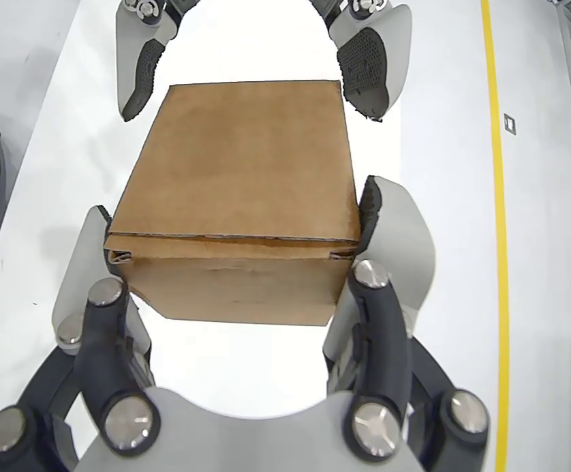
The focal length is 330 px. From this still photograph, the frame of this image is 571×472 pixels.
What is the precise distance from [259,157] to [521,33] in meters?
3.25

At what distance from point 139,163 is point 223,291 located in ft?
0.18

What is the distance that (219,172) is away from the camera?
4.27 inches

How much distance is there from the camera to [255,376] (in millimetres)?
471

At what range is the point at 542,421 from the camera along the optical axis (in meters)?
1.97

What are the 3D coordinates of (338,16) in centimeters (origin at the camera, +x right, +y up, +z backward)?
(2.4, 10.1, -14.4)

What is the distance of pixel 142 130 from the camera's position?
1.381 ft

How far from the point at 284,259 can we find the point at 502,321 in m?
2.17

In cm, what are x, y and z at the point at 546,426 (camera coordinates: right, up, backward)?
(148.9, -109.5, -197.8)

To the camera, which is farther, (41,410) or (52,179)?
(52,179)

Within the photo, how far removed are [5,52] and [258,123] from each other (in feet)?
4.00

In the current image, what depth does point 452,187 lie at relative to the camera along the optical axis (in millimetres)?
1775

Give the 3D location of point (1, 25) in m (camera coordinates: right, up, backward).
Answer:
(-0.870, 0.638, -0.839)

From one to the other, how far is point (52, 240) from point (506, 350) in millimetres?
2177

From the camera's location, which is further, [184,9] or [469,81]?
[469,81]

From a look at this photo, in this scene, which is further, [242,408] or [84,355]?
[242,408]

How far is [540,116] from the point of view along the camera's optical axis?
2335mm

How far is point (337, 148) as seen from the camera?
116 mm

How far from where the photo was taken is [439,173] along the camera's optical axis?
1.74m

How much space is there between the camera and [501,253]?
1927 millimetres

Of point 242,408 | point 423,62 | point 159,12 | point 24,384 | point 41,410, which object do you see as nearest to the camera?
point 41,410

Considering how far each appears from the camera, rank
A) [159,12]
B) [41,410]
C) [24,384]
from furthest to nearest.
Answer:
[24,384]
[159,12]
[41,410]

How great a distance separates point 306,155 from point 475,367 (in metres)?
1.99
